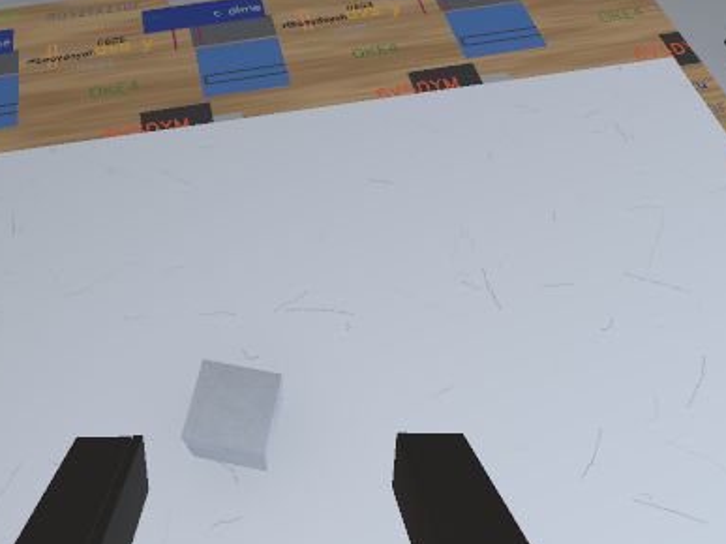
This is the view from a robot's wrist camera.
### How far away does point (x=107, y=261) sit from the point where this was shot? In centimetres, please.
Close to 24.7 centimetres.

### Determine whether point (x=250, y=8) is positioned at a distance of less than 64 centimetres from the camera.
yes

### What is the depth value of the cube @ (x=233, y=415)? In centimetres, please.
18.8 centimetres from the camera.

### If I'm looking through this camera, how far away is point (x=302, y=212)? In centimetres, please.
Depth: 27.4 centimetres.

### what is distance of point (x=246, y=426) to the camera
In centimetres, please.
18.7 centimetres from the camera.

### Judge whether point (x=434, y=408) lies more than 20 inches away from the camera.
no

